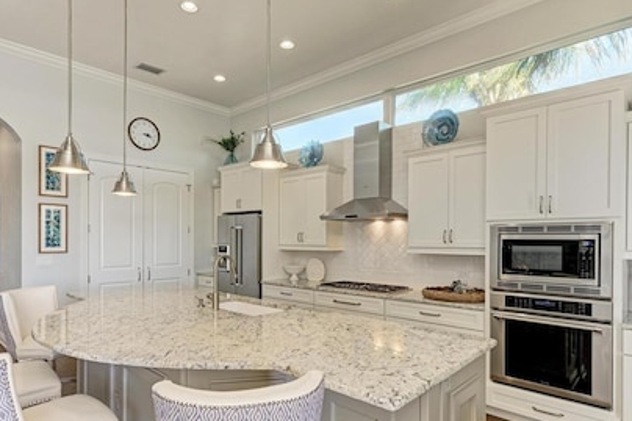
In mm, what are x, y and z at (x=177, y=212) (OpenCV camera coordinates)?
(-2002, 44, 5655)

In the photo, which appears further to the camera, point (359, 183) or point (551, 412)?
point (359, 183)

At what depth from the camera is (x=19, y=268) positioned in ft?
14.0

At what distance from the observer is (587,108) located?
2.82 m

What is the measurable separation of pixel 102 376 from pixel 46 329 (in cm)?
50

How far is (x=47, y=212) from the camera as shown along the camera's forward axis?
4426 mm

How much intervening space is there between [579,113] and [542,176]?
0.46 metres

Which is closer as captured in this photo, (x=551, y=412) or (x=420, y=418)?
(x=420, y=418)

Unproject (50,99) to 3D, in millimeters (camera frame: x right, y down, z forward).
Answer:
(-3019, -1241, 4502)

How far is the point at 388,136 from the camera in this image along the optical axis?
437 cm

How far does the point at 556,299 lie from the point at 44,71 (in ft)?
17.8

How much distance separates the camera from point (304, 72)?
196 inches

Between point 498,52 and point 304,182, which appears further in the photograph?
point 304,182

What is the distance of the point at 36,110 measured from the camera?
441 cm

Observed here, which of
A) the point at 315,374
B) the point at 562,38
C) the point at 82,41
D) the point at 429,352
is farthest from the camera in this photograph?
the point at 82,41

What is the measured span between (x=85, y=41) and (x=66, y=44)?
0.31 m

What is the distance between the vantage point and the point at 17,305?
2.79m

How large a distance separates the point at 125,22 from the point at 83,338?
3.14 m

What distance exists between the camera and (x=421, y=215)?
3.74m

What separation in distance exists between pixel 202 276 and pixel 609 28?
524 cm

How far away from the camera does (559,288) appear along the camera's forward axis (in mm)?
2798

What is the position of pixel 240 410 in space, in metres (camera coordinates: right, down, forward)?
(-0.20, 0.52, 0.98)

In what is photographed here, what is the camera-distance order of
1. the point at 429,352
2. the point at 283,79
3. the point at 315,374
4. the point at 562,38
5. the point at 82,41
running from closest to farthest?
the point at 315,374 → the point at 429,352 → the point at 562,38 → the point at 82,41 → the point at 283,79
